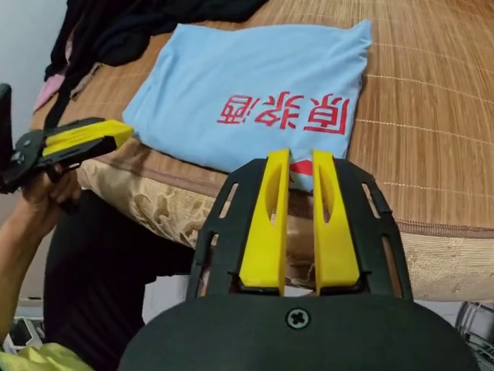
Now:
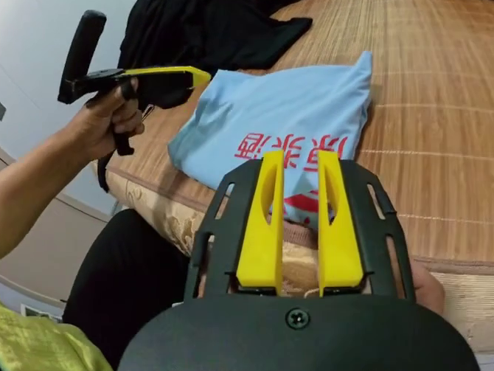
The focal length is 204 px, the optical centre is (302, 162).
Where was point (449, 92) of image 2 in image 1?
[437, 72]
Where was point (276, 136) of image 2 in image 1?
[268, 95]
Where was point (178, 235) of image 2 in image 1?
[148, 214]
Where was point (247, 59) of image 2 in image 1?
[216, 10]
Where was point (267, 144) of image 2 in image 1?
[257, 105]
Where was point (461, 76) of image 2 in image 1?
[447, 58]
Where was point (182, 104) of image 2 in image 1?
[136, 60]
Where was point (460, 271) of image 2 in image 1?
[451, 235]
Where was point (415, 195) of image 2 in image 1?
[412, 167]
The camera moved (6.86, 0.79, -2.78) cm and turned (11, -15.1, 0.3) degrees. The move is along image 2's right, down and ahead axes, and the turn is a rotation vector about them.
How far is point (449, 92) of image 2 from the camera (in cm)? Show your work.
Match in image 1: (437, 72)
Lens distortion: too large to triangulate
Depth by eye ≈ 27.9 cm
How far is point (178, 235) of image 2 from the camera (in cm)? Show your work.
Match in image 1: (148, 214)
Lens distortion: too large to triangulate
Depth by eye ≈ 37.0 cm
